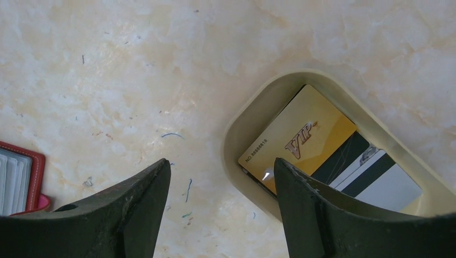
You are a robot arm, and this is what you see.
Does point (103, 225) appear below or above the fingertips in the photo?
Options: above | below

below

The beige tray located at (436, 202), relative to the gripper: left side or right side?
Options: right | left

right

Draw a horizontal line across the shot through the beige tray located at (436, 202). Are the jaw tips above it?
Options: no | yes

yes

